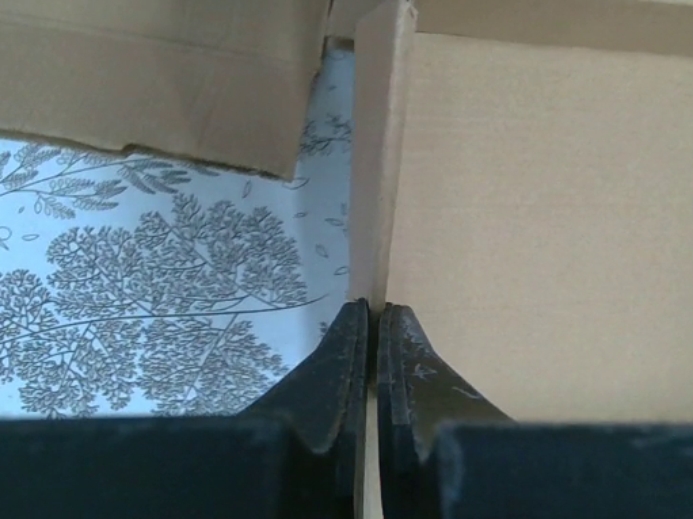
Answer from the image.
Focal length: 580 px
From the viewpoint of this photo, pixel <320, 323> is 26.0 centimetres away.
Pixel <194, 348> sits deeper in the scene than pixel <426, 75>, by 6.6 centimetres.
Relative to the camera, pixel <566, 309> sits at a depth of 22.3 centimetres.
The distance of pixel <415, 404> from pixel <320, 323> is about 17.9 centimetres.
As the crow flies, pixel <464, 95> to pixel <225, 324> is 14.0 centimetres.
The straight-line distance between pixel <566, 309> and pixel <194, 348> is 15.7 centimetres.
